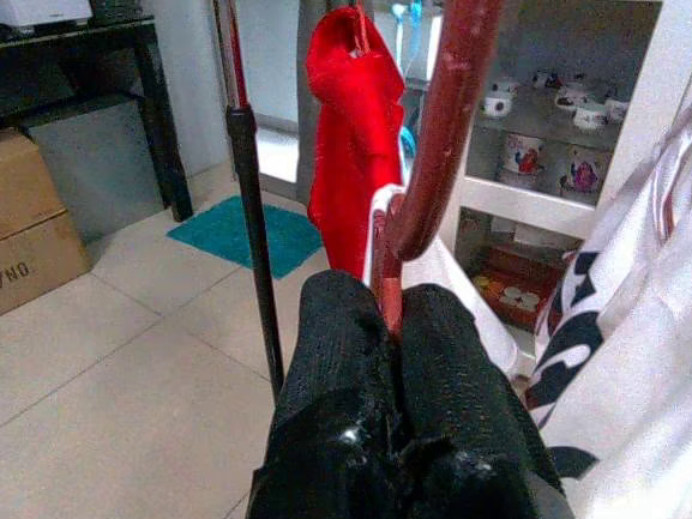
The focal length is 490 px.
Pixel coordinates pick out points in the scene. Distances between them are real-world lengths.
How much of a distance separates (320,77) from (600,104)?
2.041ft

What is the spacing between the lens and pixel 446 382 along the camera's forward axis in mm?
64

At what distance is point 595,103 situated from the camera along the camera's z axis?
2.554 feet

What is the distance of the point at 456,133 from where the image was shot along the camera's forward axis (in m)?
0.06

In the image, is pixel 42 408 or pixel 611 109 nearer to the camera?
pixel 611 109

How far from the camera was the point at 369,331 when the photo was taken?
0.237 feet

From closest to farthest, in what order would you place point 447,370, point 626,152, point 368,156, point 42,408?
point 447,370 → point 368,156 → point 626,152 → point 42,408

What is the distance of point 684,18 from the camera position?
62.0 cm

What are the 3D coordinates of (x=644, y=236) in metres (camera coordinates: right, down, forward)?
(0.204, -0.016, 0.329)

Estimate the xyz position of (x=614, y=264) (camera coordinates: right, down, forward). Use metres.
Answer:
(0.197, 0.003, 0.353)

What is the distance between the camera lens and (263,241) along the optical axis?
582 mm

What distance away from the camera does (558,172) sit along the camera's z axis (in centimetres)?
84.6

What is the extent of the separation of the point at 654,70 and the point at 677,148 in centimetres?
47.1

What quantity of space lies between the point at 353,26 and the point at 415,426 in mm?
432

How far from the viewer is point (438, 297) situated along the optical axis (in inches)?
3.26

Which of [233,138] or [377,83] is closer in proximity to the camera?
[377,83]

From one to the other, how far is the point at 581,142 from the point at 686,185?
56.5 cm
